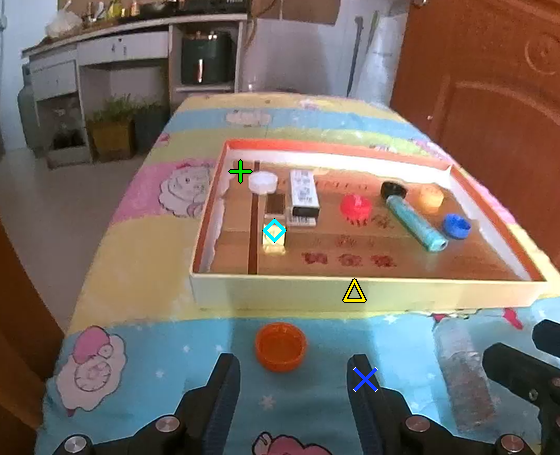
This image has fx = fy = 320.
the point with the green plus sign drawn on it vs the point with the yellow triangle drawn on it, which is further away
The point with the green plus sign drawn on it, I'd say.
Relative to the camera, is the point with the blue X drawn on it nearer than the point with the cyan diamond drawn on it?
yes
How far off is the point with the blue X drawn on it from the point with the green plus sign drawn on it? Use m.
Straight line: 0.310m.
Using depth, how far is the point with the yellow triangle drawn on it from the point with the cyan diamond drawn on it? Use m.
About 0.084m apart.
